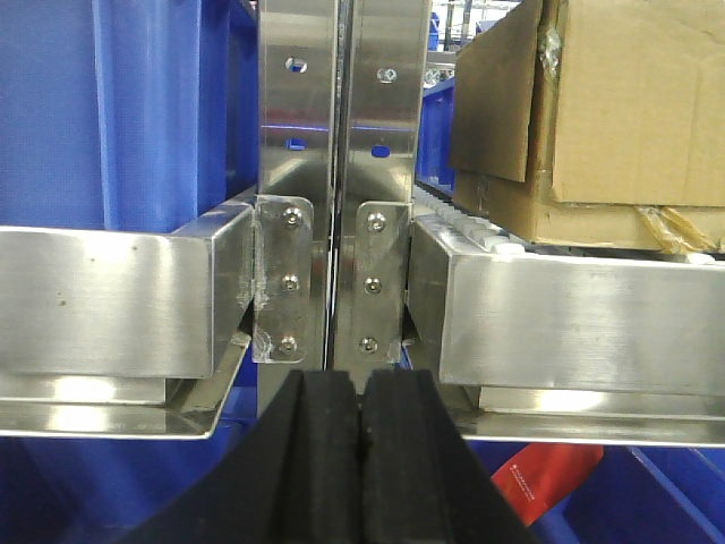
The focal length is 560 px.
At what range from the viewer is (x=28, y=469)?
831mm

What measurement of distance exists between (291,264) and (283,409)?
0.28 m

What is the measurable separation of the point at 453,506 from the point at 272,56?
29.9 centimetres

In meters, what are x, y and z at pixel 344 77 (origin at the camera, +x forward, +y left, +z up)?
(0.351, 0.003, 0.106)

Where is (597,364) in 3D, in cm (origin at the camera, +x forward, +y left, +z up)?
(28.0, -12.3, -5.8)

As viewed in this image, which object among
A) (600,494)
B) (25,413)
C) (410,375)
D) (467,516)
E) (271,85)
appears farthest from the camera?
(600,494)

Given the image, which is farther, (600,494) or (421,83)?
(600,494)

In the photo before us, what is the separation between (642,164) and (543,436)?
185mm

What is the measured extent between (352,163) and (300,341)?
0.13 metres

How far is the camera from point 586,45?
38.3cm

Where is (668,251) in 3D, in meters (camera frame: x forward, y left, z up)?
(0.310, -0.176, -0.002)

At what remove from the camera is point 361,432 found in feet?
0.29

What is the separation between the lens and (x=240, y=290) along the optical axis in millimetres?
328

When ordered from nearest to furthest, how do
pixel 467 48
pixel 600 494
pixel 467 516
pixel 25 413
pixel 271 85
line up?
pixel 467 516 < pixel 25 413 < pixel 271 85 < pixel 467 48 < pixel 600 494

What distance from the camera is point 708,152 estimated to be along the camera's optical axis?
369mm

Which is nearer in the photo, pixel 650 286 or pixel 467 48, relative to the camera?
pixel 650 286

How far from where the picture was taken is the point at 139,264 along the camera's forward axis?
0.826 feet

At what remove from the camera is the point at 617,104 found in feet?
1.25

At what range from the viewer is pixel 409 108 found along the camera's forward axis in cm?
36.5

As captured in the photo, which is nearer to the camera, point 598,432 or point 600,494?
point 598,432

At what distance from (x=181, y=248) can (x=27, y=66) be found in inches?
5.05

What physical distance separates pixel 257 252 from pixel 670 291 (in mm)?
235

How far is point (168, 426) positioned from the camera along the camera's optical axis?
0.28 metres
